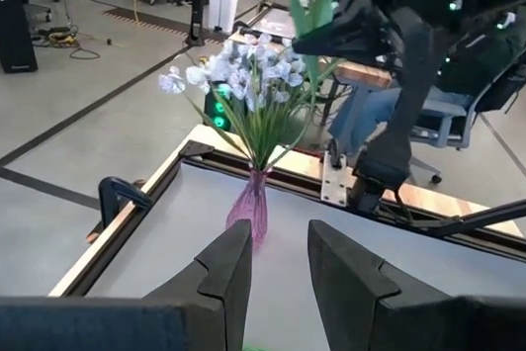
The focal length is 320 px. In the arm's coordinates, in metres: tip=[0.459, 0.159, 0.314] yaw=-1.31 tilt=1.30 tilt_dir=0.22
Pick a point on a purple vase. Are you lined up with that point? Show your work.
Purple vase: at (252, 210)
Going straight down, the gripper lands: below the picture
Error right in the picture: about 0.021 m
Error up in the picture: about 0.296 m
Picture right, in the arm's axes = (cos(yaw), sin(yaw)) = (cos(-1.31), sin(-1.31)) = (0.258, -0.966)
Picture up, in the arm's axes = (-sin(yaw), cos(yaw)) = (0.966, 0.258)
Move = error right * picture right + error up * picture up = 0.021 * (0.258, -0.966) + 0.296 * (0.966, 0.258) = (0.291, 0.056) m
Goal = tip + move = (0.459, 0.159) + (0.291, 0.056) = (0.750, 0.215) m
Length of the move = sqrt(0.291^2 + 0.056^2) = 0.296 m
Lined up (within 0.02 m)? 0.296 >= 0.02, so no
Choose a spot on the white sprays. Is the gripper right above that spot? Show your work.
White sprays: at (243, 73)
Going straight down, the gripper lands: below the picture
Error right in the picture: about -0.018 m
Error up in the picture: about 0.290 m
Picture right, in the arm's axes = (cos(yaw), sin(yaw)) = (cos(-1.31), sin(-1.31)) = (0.258, -0.966)
Picture up, in the arm's axes = (-sin(yaw), cos(yaw)) = (0.966, 0.258)
Move = error right * picture right + error up * picture up = -0.018 * (0.258, -0.966) + 0.290 * (0.966, 0.258) = (0.275, 0.092) m
Goal = tip + move = (0.459, 0.159) + (0.275, 0.092) = (0.734, 0.251) m
Length of the move = sqrt(0.275^2 + 0.092^2) = 0.290 m
Lined up (within 0.02 m)? 0.290 >= 0.02, so no
